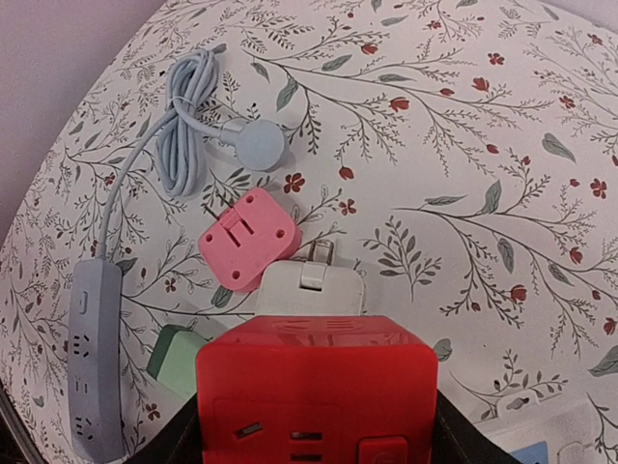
| the spot at pixel (547, 191) to the spot at pixel (207, 435) straight line (inches) | 9.5 |
| range offset the spot at pixel (145, 29) behind the spot at pixel (547, 191) (inches) | 8.4 |
| excess range of the spot at pixel (251, 103) relative to the spot at pixel (446, 352) (inches) | 4.0 |
| the spot at pixel (480, 58) camera range (inches) | 9.4 |
| more remote of the spot at pixel (460, 333) and the spot at pixel (207, 435) | spot at pixel (460, 333) |
